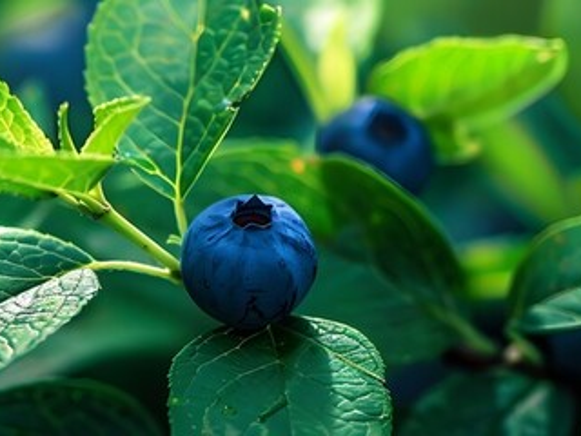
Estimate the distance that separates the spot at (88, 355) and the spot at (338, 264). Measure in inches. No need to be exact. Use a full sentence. distance from the spot at (88, 355) to the spot at (338, 264) is roughly 2 inches
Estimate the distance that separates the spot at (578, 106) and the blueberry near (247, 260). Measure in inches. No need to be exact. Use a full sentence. distance from the spot at (578, 106) to the blueberry near (247, 260) is roughly 4 inches
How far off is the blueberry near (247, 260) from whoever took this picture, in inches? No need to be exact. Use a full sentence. The camera is separated from the blueberry near (247, 260) by 8 inches.
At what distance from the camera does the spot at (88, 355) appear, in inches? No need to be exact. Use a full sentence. The spot at (88, 355) appears at a camera distance of 10 inches.
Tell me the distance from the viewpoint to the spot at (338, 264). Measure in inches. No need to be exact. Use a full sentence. From where the picture was taken, the spot at (338, 264) is about 9 inches away.
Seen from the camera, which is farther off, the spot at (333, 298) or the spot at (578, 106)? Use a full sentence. For the spot at (333, 298) versus the spot at (578, 106), the deeper object is the spot at (578, 106).
